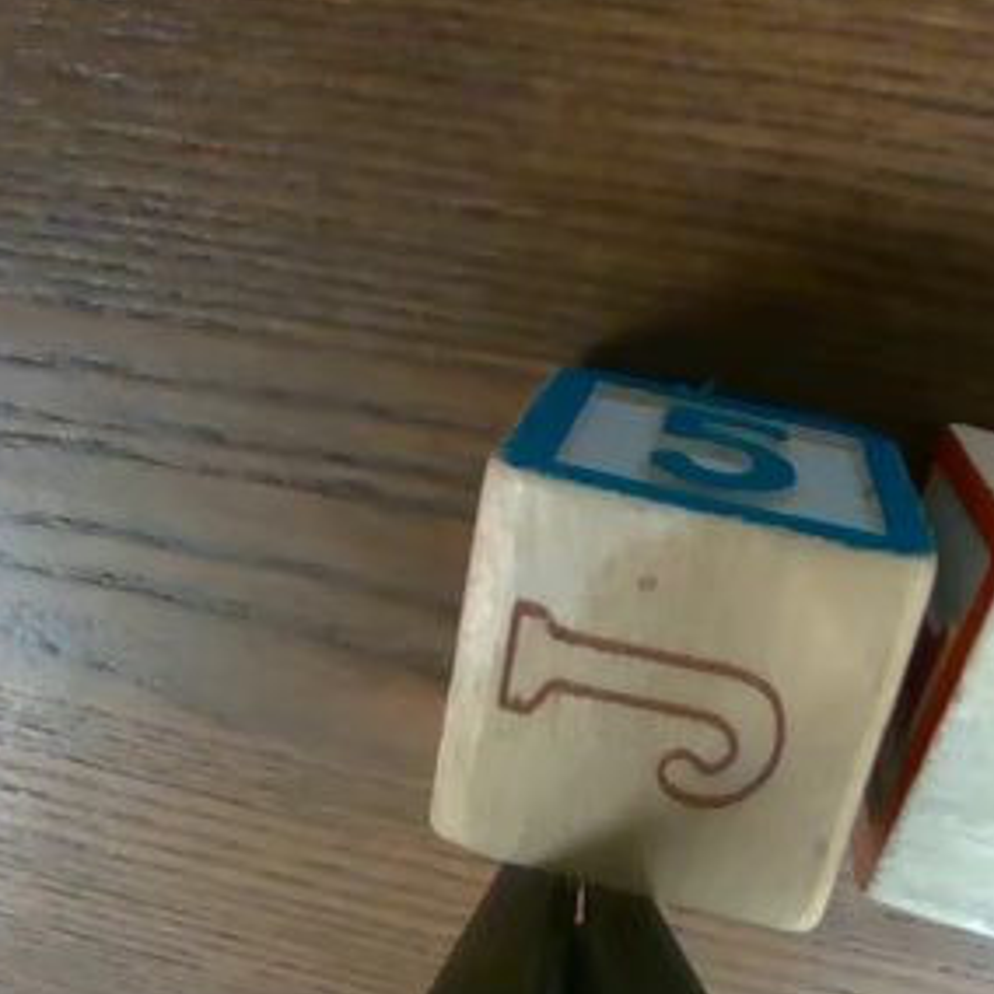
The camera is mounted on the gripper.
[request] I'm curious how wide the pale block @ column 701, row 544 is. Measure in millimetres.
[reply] 28 mm
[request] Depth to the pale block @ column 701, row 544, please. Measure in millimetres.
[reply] 73 mm
